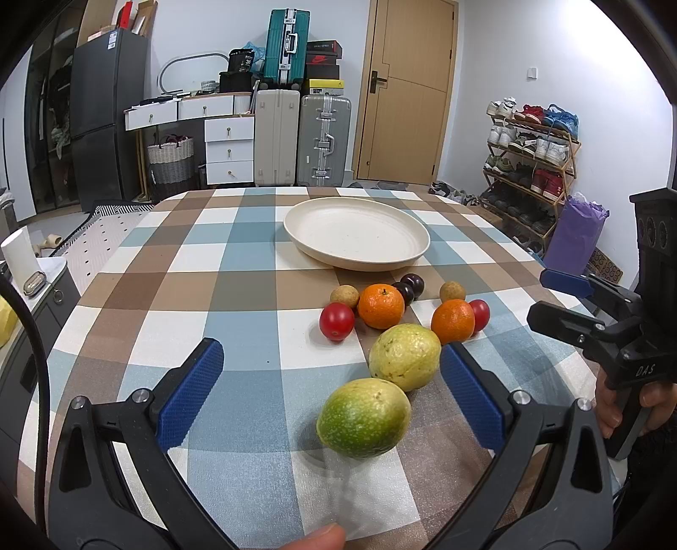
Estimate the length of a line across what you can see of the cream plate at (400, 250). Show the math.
True span: about 21.8 cm
Opposite edges: (284, 226), (430, 241)
Span in pixels = sqrt((430 - 284)^2 + (241 - 226)^2) = 147 px
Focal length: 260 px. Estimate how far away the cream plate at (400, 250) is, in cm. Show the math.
Distance = focal length * true span / span in pixels = 260 * 21.8 / 147 = 38.6 cm
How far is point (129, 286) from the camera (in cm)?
26.1
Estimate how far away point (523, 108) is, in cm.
128.9
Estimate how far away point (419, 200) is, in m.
0.638
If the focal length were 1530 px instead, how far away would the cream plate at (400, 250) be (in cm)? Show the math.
Distance = focal length * true span / span in pixels = 1530 * 21.8 / 147 = 226.9 cm
